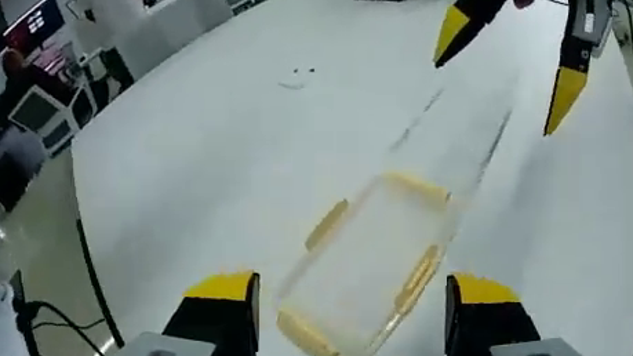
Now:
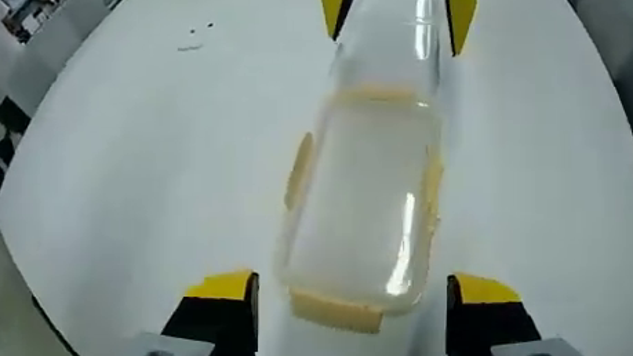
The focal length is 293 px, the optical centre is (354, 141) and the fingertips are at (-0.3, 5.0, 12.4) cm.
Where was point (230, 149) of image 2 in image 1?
[287, 186]
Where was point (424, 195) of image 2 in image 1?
[412, 279]
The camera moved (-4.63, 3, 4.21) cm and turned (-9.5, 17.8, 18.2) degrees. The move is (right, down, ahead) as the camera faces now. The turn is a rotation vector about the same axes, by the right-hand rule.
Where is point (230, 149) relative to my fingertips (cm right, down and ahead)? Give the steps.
Same point in image 1: (287, 186)
Lens distortion: too large to triangulate
Depth ≈ 26.4 cm
Right of the camera ≈ -11.8 cm
Down from the camera ≈ 0.8 cm
Offset = (right, down, depth) - fingertips = (-11.8, 0.8, 26.4) - (-0.3, 5.0, 12.4) = (-11.5, -4.2, 14.0) cm
Is that point where the fingertips would close? no
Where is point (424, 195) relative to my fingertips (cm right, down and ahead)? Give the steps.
Same point in image 1: (412, 279)
Lens distortion: too large to triangulate
Depth ≈ 21.8 cm
Right of the camera ≈ 5.4 cm
Down from the camera ≈ 4.1 cm
Offset = (right, down, depth) - fingertips = (5.4, 4.1, 21.8) - (-0.3, 5.0, 12.4) = (5.7, -0.9, 9.4) cm
Is that point where the fingertips would close? no
